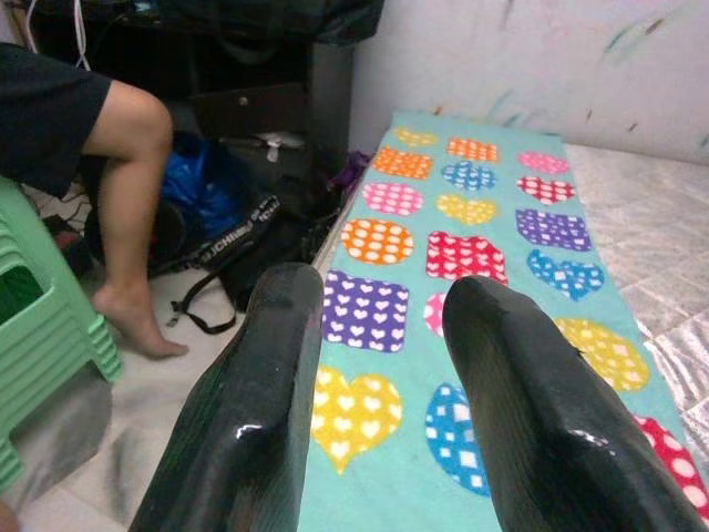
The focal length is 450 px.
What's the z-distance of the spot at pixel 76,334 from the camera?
The spot at pixel 76,334 is at a depth of 90.4 centimetres.
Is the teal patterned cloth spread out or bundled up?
Spread out flat
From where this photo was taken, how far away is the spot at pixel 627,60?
The spot at pixel 627,60 is at a depth of 119.7 centimetres.
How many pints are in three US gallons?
There are 24 US pints in three US gallons.
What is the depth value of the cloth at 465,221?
The cloth at 465,221 lies at roughly 87.7 centimetres from the camera.
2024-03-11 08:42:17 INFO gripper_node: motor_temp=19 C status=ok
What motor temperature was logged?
The logged motor temperature was 19 C.
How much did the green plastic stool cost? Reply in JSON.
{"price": null, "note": "can't tell from the photo"}
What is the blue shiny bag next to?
The person's bare leg
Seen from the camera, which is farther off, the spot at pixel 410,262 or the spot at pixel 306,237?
Measured from the camera, the farther of the spot at pixel 410,262 and the spot at pixel 306,237 is the spot at pixel 306,237.
